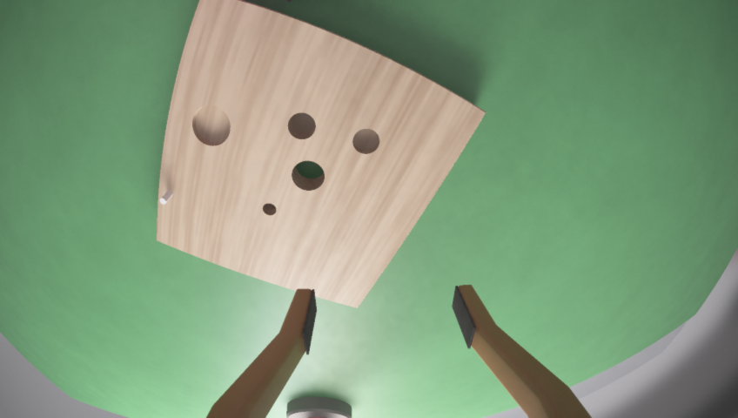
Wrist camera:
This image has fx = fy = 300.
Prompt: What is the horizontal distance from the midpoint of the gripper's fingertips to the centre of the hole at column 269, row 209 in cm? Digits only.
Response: 6

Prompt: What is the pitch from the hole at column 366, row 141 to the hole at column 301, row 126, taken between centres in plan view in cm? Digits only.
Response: 3

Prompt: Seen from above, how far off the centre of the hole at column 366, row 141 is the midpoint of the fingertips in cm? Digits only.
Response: 6

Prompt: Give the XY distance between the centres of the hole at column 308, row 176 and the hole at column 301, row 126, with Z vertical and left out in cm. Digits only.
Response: 3

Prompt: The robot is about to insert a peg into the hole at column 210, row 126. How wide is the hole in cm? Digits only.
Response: 2

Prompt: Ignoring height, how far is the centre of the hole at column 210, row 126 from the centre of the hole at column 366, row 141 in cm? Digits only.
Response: 8

